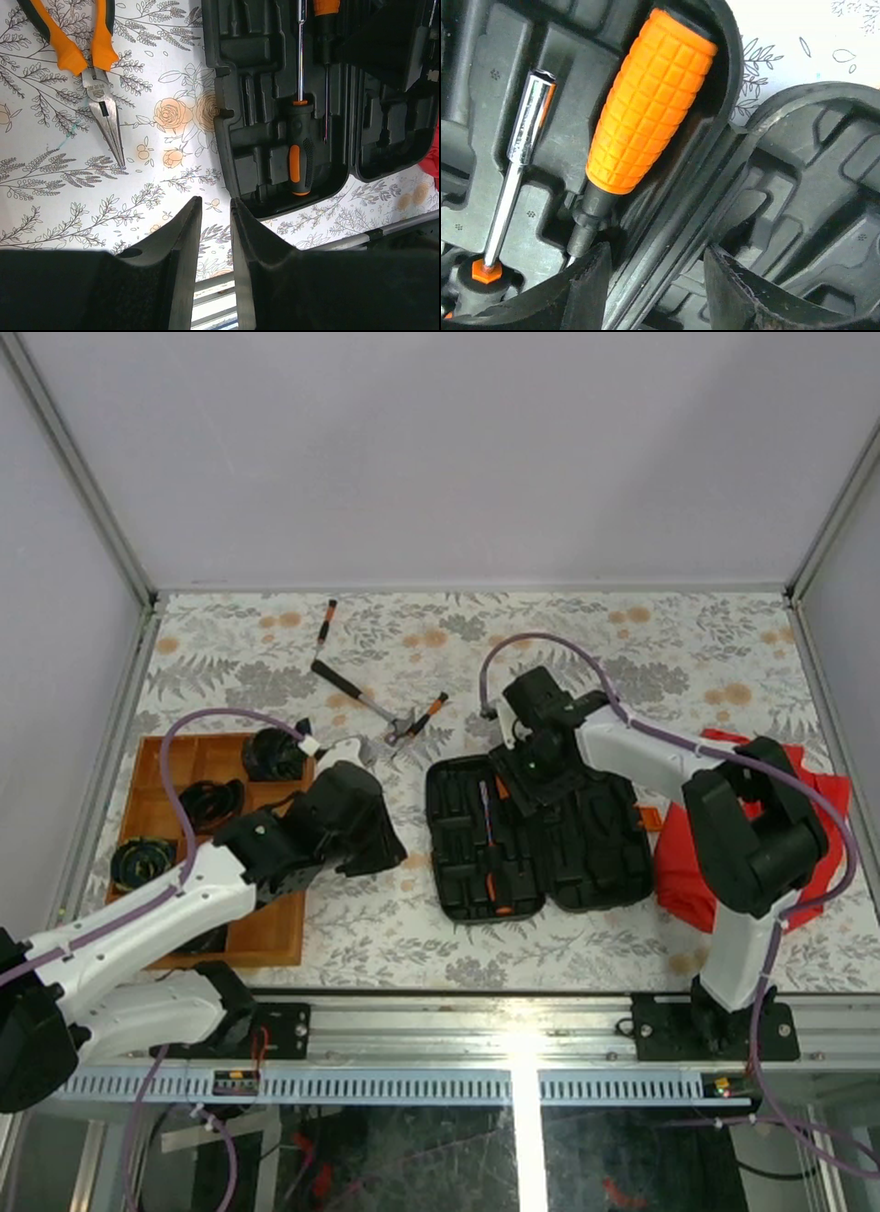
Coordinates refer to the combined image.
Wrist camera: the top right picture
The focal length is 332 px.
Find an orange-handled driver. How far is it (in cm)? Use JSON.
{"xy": [645, 101], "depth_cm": 10.4}
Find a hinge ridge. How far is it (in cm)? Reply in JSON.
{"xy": [655, 252], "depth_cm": 14.1}
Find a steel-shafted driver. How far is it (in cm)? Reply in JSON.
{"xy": [520, 162], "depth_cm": 12.4}
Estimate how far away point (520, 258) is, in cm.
15.4
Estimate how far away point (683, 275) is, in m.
0.155
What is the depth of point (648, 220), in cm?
13.4
